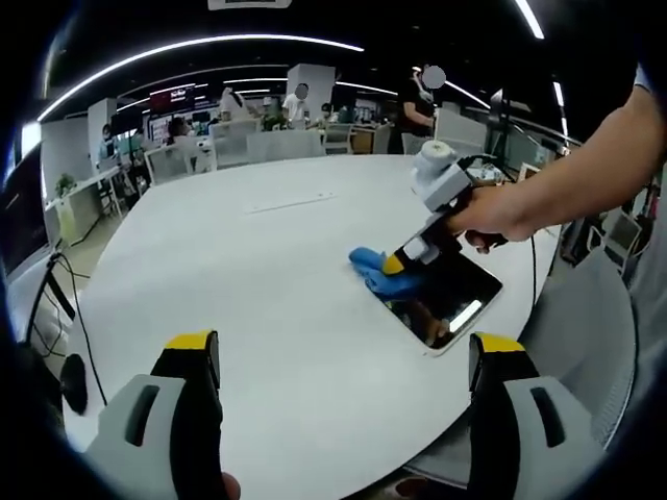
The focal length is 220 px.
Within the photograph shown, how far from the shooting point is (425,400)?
0.624ft

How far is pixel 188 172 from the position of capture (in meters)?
1.620

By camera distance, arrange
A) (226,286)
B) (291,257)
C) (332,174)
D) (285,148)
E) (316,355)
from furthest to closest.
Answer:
(285,148) → (332,174) → (291,257) → (226,286) → (316,355)

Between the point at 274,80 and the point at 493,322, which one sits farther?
the point at 274,80

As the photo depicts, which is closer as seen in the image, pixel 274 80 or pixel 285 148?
pixel 285 148

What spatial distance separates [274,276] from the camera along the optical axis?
0.362 m

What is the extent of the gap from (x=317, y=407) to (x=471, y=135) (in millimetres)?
1737

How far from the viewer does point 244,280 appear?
34.6cm

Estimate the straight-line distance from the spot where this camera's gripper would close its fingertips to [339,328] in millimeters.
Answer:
166

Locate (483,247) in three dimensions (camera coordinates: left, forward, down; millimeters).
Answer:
(-179, 242, 1)

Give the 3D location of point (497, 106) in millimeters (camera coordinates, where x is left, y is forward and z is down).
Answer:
(-1527, 1443, -1380)

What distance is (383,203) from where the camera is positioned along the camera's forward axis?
2.159 ft

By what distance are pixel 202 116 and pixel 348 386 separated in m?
5.922

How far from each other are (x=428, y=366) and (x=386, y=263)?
0.164 meters

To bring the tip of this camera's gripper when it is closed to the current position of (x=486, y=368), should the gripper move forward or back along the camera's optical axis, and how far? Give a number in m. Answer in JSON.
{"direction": "back", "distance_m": 0.056}

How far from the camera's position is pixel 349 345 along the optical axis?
258 millimetres

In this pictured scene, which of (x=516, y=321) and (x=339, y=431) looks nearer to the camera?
(x=339, y=431)

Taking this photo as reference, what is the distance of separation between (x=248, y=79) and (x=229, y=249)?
5803mm

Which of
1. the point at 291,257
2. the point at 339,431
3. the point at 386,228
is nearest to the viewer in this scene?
the point at 339,431

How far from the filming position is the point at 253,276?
1.175 ft

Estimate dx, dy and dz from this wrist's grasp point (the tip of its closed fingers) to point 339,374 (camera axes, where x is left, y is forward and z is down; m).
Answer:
(0.002, 0.099, 0.096)

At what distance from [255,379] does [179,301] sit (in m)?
0.202

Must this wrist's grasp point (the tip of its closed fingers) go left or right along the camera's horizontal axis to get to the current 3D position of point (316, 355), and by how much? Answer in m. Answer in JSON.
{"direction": "left", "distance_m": 0.029}

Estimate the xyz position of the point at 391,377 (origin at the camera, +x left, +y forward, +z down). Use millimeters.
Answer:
(-56, 219, 151)

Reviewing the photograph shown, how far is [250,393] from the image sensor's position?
0.191 meters

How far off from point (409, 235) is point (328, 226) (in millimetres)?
188

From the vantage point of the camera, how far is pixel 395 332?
10.81 inches
